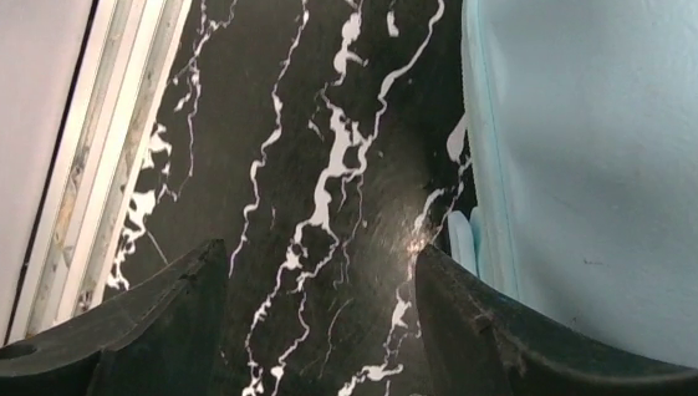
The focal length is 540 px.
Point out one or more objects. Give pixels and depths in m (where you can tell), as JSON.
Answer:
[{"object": "metal rail", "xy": [116, 110], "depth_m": 0.308}, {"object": "suitcase wall", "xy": [681, 110]}]

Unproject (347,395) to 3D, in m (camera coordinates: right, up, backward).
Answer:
(-0.001, -0.114, -0.312)

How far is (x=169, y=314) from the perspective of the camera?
0.312 feet

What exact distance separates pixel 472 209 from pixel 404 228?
3.6 centimetres

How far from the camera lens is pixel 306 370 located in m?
0.309

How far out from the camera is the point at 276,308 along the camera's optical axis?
11.81 inches

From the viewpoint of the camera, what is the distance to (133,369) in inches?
3.06

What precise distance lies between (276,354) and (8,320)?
21.0 cm

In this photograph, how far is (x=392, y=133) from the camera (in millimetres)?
273

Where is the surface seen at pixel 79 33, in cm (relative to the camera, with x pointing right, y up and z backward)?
(-16.1, 9.8, -31.1)

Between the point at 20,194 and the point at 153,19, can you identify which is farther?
the point at 20,194

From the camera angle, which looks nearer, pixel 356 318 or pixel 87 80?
pixel 356 318

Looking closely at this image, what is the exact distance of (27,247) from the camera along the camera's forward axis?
35.3cm

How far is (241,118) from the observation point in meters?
0.274

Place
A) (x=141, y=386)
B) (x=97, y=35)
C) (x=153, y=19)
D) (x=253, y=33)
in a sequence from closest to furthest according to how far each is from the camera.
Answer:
(x=141, y=386), (x=253, y=33), (x=153, y=19), (x=97, y=35)

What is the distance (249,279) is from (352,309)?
0.195 feet

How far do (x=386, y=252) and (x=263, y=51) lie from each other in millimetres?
122

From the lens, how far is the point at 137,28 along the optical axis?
0.968ft
